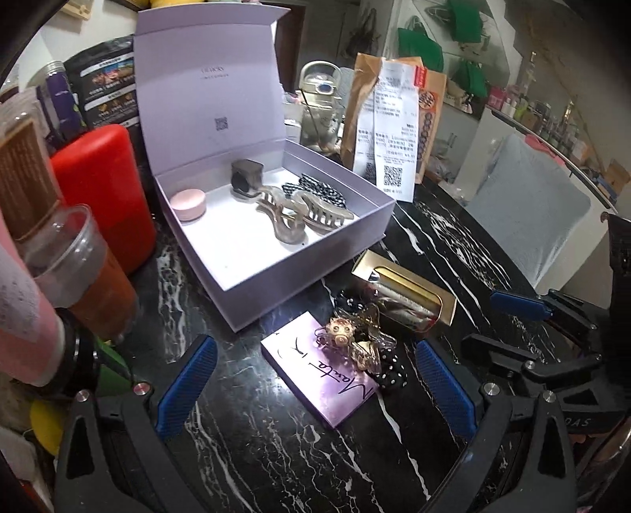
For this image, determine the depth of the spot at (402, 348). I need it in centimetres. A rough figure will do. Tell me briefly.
The spot at (402, 348) appears at a camera distance of 21 centimetres.
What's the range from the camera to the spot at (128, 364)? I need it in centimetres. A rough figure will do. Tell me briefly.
The estimated depth of the spot at (128, 364) from the camera is 16 centimetres.
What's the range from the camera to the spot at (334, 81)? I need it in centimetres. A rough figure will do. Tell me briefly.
Seen from the camera, the spot at (334, 81) lies at a depth of 43 centimetres.
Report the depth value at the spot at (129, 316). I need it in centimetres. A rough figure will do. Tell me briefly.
Relative to the camera, the spot at (129, 316) sits at a depth of 17 centimetres.
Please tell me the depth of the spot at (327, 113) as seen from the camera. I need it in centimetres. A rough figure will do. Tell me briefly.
The spot at (327, 113) appears at a camera distance of 44 centimetres.
